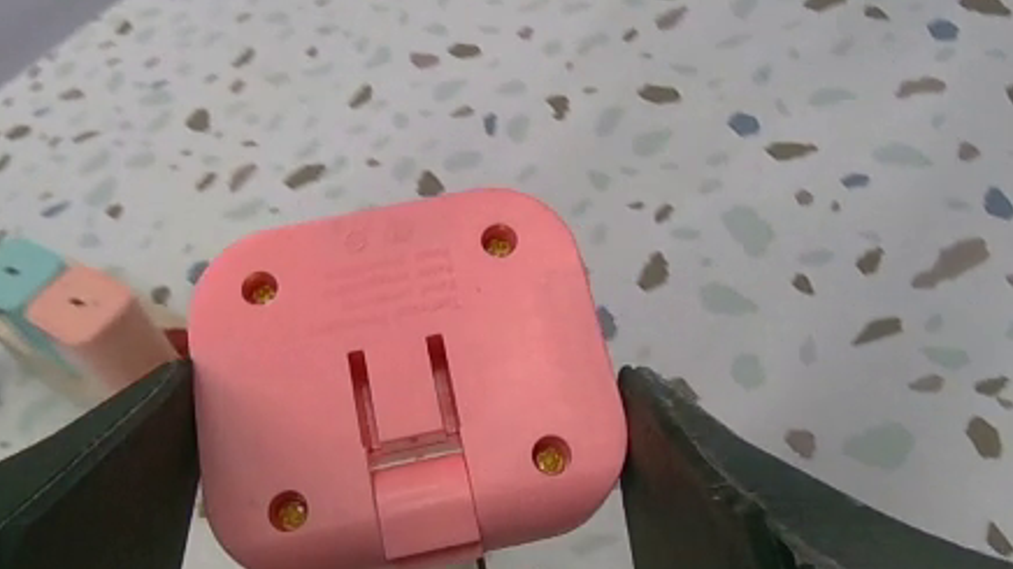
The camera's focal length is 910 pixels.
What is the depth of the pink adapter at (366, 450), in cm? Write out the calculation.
Real size ≈ 6.3 cm
Endpoints: (203, 483), (618, 400)
Apparent size = √((618 - 203)² + (483 - 400)²) = 423 px
Depth = focal length × real size / apparent size = 910 × 6.3 / 423 = 13.6 cm
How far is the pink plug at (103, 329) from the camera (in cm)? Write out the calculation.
Real size ≈ 2.7 cm
Endpoints: (78, 358), (134, 294)
Apparent size = √((134 - 78)² + (358 - 294)²) = 85 px
Depth = focal length × real size / apparent size = 910 × 2.7 / 85 = 28.9 cm
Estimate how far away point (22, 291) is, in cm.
32.4
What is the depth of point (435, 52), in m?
0.50
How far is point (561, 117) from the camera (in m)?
0.43
